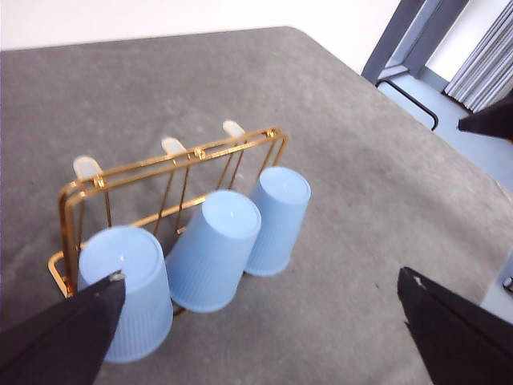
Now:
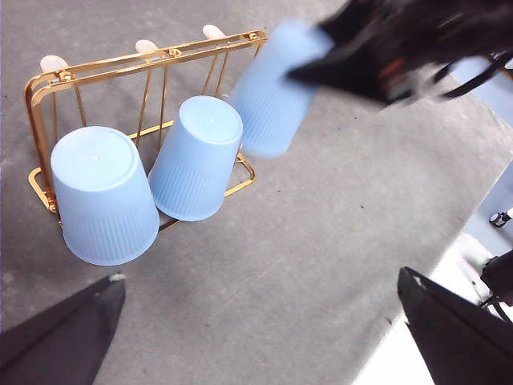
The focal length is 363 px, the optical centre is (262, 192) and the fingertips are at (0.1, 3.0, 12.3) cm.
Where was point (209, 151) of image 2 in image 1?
[229, 245]
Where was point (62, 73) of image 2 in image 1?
[96, 179]
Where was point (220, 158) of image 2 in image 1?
[238, 249]
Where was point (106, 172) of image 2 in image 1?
[131, 273]
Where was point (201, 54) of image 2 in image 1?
[224, 154]
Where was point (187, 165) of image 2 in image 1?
[207, 258]
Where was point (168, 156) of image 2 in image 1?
[189, 247]
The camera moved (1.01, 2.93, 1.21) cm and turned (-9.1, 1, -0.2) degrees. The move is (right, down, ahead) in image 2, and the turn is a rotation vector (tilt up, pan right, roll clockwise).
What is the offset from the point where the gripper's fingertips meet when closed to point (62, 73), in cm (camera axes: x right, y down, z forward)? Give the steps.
Same point in image 1: (96, 179)
Lens distortion: small
Corrected for the turn = (96, 179) rotated by (9.1, -1, 0.2) degrees = (85, 119)
Disparity in y = 119 - 73 = 46 px
Pixels from centre = 119 - 192 = -73 px
Depth = (focal length * move down - pixels from centre * move ahead) / disparity = (363 * 2.93 - (-73) * 1.21) / 46 = (1063.59 - (-88.33)) / 46 = 1151.92 / 46 = 25.0 cm
Right of the camera = (x - centre x) * depth / focal length = (62 - 262) * 25.0 / 363 = -13.8 cm
Down from the camera = (y - centre y) * depth / focal length = (73 - 192) * 25.0 / 363 = -8.2 cm
From the fingertips = (right, down, depth) - fingertips = (-13.8, -8.2, 25.0) - (0.1, 3.0, 12.3) = (-13.9, -11.2, 12.7) cm
Between the fingers? no
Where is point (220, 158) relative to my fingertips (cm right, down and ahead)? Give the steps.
Same point in image 1: (238, 249)
Lens distortion: small
Corrected for the turn = (238, 249) rotated by (9.1, -1, 0.2) degrees = (232, 191)
Disparity in y = 191 - 158 = 33 px
Pixels from centre = 191 - 192 = -1 px
Depth = (focal length * move down - pixels from centre * move ahead) / disparity = (363 * 2.93 - (-1) * 1.21) / 33 = (1063.59 - (-1.21)) / 33 = 1064.8 / 33 = 32.3 cm
Right of the camera = (x - centre x) * depth / focal length = (220 - 262) * 32.3 / 363 = -3.7 cm
Down from the camera = (y - centre y) * depth / focal length = (158 - 192) * 32.3 / 363 = -3.0 cm
From the fingertips = (right, down, depth) - fingertips = (-3.7, -3.0, 32.3) - (0.1, 3.0, 12.3) = (-3.8, -6.0, 20.0) cm
Between the fingers? no
